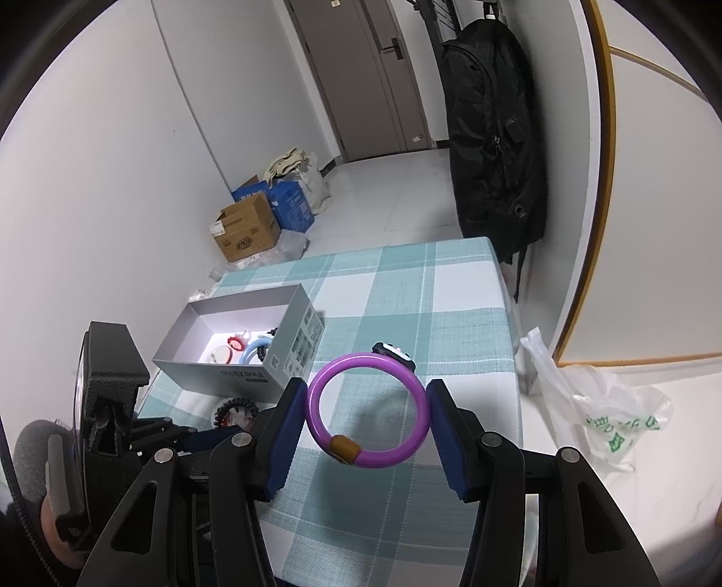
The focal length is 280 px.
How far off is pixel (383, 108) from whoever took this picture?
75.3 in
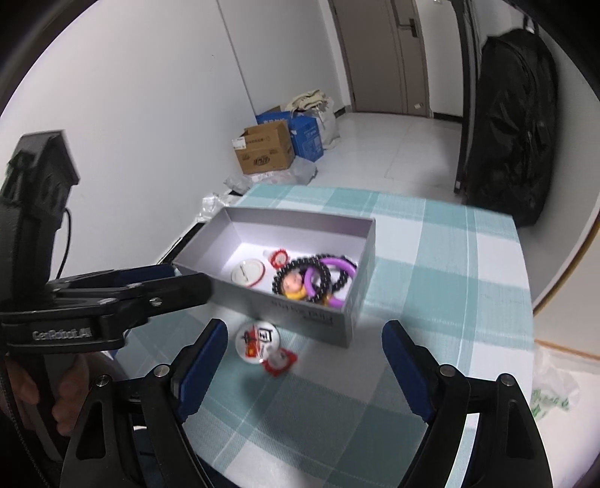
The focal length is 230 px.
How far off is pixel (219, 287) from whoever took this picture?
7.7 in
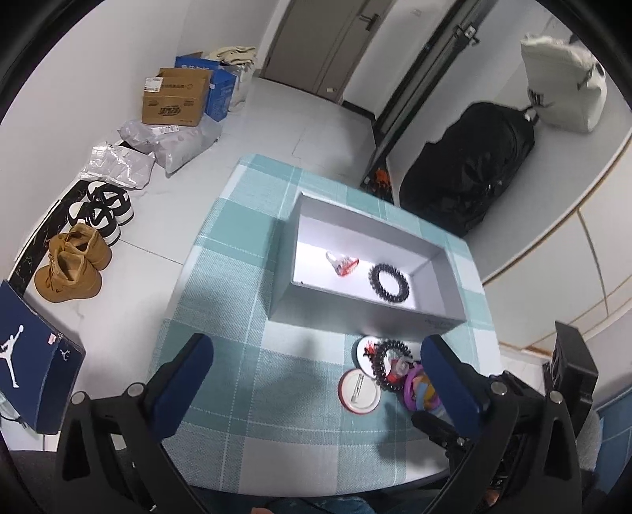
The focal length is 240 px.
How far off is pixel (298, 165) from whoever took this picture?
43.4 in
